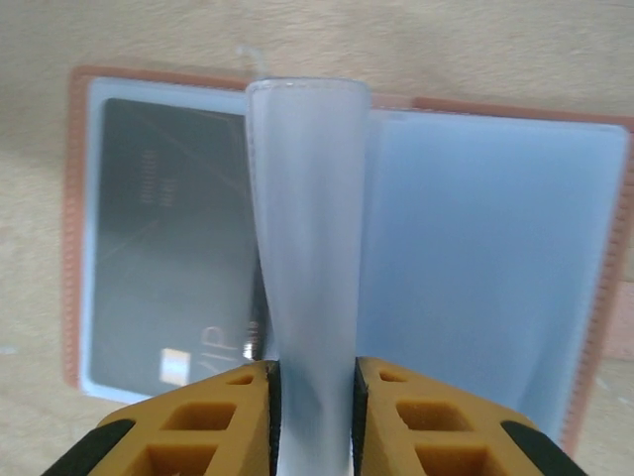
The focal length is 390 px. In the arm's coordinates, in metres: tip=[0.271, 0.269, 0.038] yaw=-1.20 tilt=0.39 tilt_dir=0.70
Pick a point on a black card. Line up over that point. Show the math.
Black card: at (176, 297)
Where the gripper would land: (317, 376)
Error right in the picture ≈ -0.044 m
Error up in the picture ≈ 0.015 m
Picture right, in the arm's axes = (cos(yaw), sin(yaw)) = (cos(-1.20), sin(-1.20)) = (0.362, -0.932)
Picture up, in the arm's axes = (-sin(yaw), cos(yaw)) = (0.932, 0.362)
Move = error right × picture right + error up × picture up = -0.044 × (0.362, -0.932) + 0.015 × (0.932, 0.362) = (-0.002, 0.046) m
Goal = tip + move = (0.271, 0.269) + (-0.002, 0.046) = (0.269, 0.315) m
Distance to move = √((-0.002)² + 0.046²) = 0.046 m
Already lined up (within 0.02 m)? 0.046 ≥ 0.02, so no
